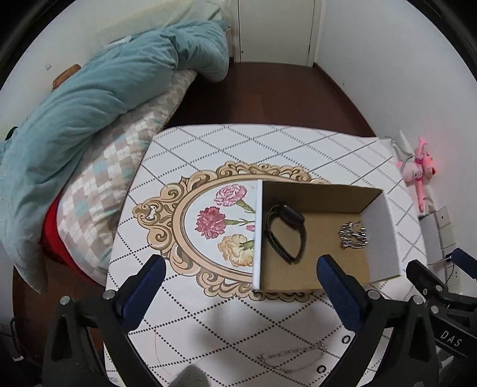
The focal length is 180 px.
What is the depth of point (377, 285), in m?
0.193
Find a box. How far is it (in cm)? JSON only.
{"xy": [327, 206], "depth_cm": 23.6}
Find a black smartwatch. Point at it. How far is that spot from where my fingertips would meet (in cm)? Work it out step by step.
Where the fingertips would meet: pixel (239, 249), depth ≈ 13.1 cm
Black smartwatch: pixel (283, 211), depth ≈ 22.7 cm
Ahead = object depth - fingertip depth = 22.7 - 13.1 = 9.6 cm
Right of the fingertips ≈ 5.5 cm
Down from the fingertips ≈ -2.3 cm
Distance = sqrt(ahead^2 + right^2 + down^2) = sqrt(9.6^2 + 5.5^2 + (-2.3)^2) = 11.3 cm
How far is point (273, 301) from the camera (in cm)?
20.0
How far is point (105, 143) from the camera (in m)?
0.308
